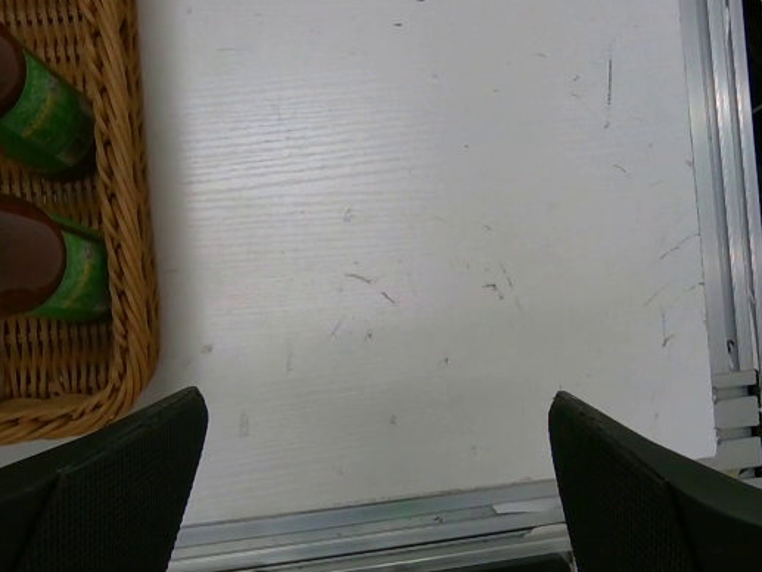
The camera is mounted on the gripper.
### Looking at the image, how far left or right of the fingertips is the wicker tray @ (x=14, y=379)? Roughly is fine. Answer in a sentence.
The left-right offset of the wicker tray @ (x=14, y=379) with respect to the end effector is 9 inches to the left.

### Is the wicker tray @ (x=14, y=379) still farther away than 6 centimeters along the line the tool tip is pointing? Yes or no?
yes

